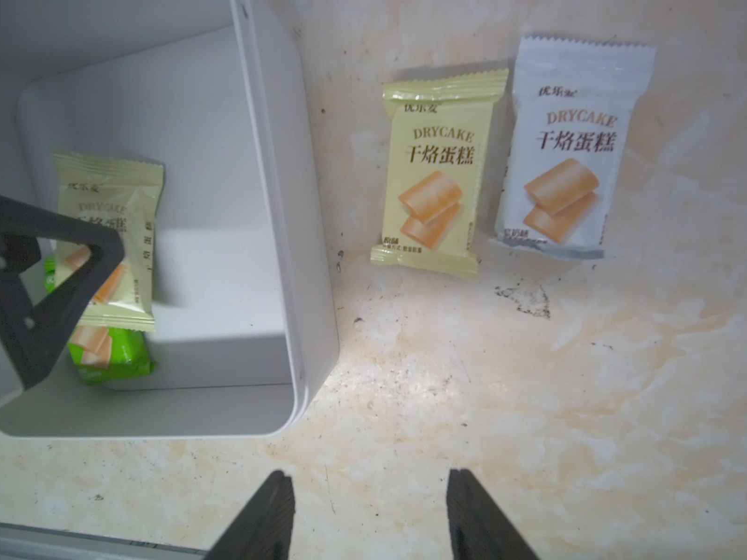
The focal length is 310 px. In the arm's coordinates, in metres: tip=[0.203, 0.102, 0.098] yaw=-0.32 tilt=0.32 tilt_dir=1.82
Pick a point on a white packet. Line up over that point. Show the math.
White packet: at (579, 84)
Spot straight below the gripper: (401, 355)
Gap right in the image ≈ 0.073 m
Gap up in the image ≈ 0.123 m
Image right, in the arm's axes = (cos(yaw), sin(yaw)) = (cos(-0.32), sin(-0.32)) = (0.949, -0.315)
Image up, in the arm's axes = (-sin(yaw), cos(yaw)) = (0.315, 0.949)
Move = gap right · image right + gap up · image up = 0.073 · (0.949, -0.315) + 0.123 · (0.315, 0.949) = (0.108, 0.094) m
Target = tip + move = (0.203, 0.102) + (0.108, 0.094) = (0.311, 0.196) m
Length of the move = √(0.108² + 0.094²) = 0.143 m
Lined up before moving (within 0.02 m)? 0.143 ≥ 0.02, so no
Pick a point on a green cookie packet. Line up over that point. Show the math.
Green cookie packet: at (109, 353)
Spot straight below the gripper: (401, 355)
Gap right in the image ≈ -0.172 m
Gap up in the image ≈ -0.003 m
Image right, in the arm's axes = (cos(yaw), sin(yaw)) = (cos(-0.32), sin(-0.32)) = (0.949, -0.315)
Image up, in the arm's axes = (-sin(yaw), cos(yaw)) = (0.315, 0.949)
Move = gap right · image right + gap up · image up = -0.172 · (0.949, -0.315) + (-0.003) · (0.315, 0.949) = (-0.164, 0.051) m
Target = tip + move = (0.203, 0.102) + (-0.164, 0.051) = (0.039, 0.153) m
Length of the move = √((-0.164)² + 0.051²) = 0.172 m
Lined up before moving (within 0.02 m)? 0.172 ≥ 0.02, so no
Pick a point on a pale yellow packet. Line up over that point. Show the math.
Pale yellow packet: at (112, 189)
Spot straight below the gripper: (401, 355)
Gap right in the image ≈ -0.163 m
Gap up in the image ≈ 0.085 m
Image right, in the arm's axes = (cos(yaw), sin(yaw)) = (cos(-0.32), sin(-0.32)) = (0.949, -0.315)
Image up, in the arm's axes = (-sin(yaw), cos(yaw)) = (0.315, 0.949)
Move = gap right · image right + gap up · image up = -0.163 · (0.949, -0.315) + 0.085 · (0.315, 0.949) = (-0.128, 0.132) m
Target = tip + move = (0.203, 0.102) + (-0.128, 0.132) = (0.075, 0.234) m
Length of the move = √((-0.128)² + 0.132²) = 0.184 m
Lined up before moving (within 0.02 m)? 0.184 ≥ 0.02, so no
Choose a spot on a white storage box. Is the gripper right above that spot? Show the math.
White storage box: at (171, 82)
Spot straight below the gripper: (401, 355)
Gap right in the image ≈ -0.127 m
Gap up in the image ≈ 0.137 m
Image right, in the arm's axes = (cos(yaw), sin(yaw)) = (cos(-0.32), sin(-0.32)) = (0.949, -0.315)
Image up, in the arm's axes = (-sin(yaw), cos(yaw)) = (0.315, 0.949)
Move = gap right · image right + gap up · image up = -0.127 · (0.949, -0.315) + 0.137 · (0.315, 0.949) = (-0.077, 0.170) m
Target = tip + move = (0.203, 0.102) + (-0.077, 0.170) = (0.126, 0.272) m
Length of the move = √((-0.077)² + 0.170²) = 0.187 m
Lined up (within 0.02 m)? 0.187 ≥ 0.02, so no
